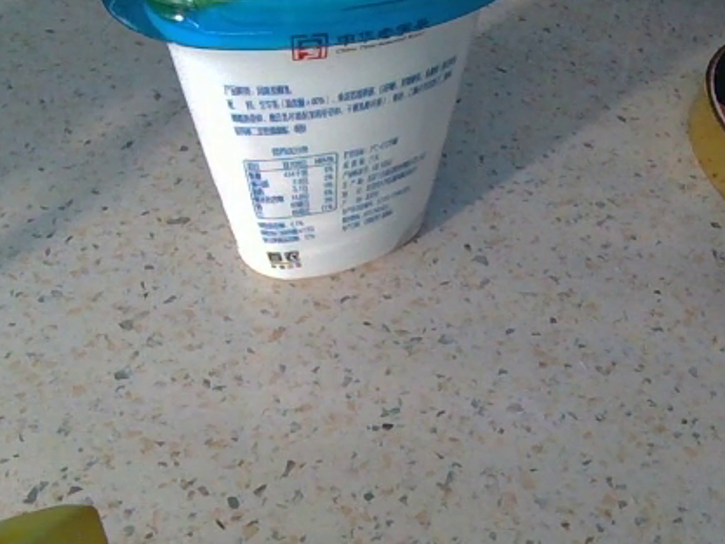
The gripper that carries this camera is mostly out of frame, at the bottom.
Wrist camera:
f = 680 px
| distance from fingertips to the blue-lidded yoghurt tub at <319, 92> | 10.3 cm |
